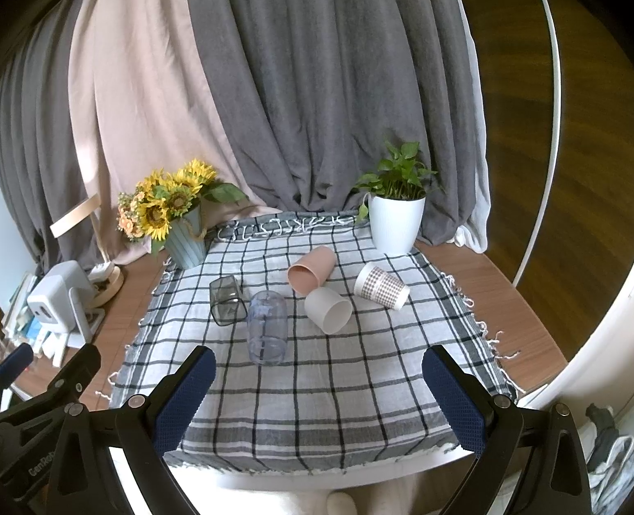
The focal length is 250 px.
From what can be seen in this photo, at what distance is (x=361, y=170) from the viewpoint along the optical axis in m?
0.692

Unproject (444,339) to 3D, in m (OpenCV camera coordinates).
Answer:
(0.223, 0.140, 0.386)

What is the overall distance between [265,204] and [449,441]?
762mm

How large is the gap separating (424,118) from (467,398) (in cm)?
63.9

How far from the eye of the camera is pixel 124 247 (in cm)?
71.6

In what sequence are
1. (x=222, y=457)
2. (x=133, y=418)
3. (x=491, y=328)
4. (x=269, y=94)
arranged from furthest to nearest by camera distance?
(x=269, y=94) > (x=491, y=328) > (x=222, y=457) > (x=133, y=418)

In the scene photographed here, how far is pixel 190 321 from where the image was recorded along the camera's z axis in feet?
1.521

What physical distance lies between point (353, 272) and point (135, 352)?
0.510 metres

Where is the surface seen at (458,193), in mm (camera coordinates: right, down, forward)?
(357, -168, 554)

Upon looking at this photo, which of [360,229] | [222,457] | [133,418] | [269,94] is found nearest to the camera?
[133,418]

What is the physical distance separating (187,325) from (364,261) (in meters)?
0.423

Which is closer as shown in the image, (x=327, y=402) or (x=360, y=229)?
(x=327, y=402)

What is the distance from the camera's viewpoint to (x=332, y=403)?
31.4 centimetres

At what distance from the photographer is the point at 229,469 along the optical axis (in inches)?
10.86

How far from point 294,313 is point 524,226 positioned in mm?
549

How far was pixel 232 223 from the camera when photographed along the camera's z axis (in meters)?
0.723

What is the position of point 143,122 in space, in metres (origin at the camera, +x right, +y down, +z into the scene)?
(-0.467, -0.378, 0.493)

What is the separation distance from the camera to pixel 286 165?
2.100 ft

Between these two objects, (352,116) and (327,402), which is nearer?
(327,402)

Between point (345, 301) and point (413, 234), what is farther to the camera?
point (413, 234)

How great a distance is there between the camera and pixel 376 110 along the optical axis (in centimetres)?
54.6

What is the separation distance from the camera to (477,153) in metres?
0.509

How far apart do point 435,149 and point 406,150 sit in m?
0.082
